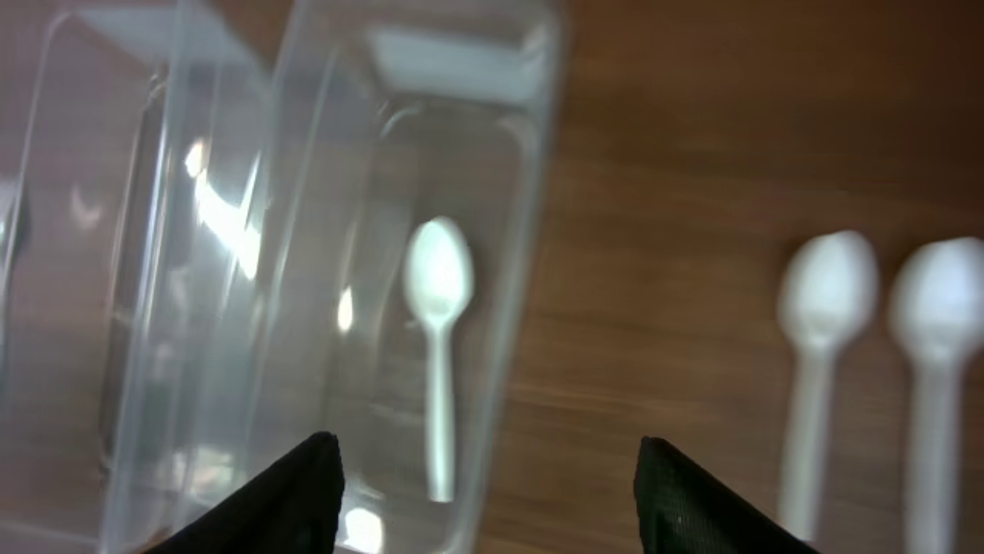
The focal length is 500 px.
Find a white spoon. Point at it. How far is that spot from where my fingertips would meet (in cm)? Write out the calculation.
Where the fingertips would meet: at (486, 458), depth ≈ 9.5 cm
White spoon: at (832, 277), depth ≈ 26.5 cm
Forward = object depth − fingertip depth = 26.5 − 9.5 = 17.0 cm
Right of the fingertips ≈ 18.5 cm
Down from the fingertips ≈ -3.3 cm
Distance = √(forward² + right² + down²) = √(17.0² + 18.5² + (-3.3)²) = 25.3 cm
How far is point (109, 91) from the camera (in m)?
0.362
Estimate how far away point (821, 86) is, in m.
0.286
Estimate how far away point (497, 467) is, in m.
0.295
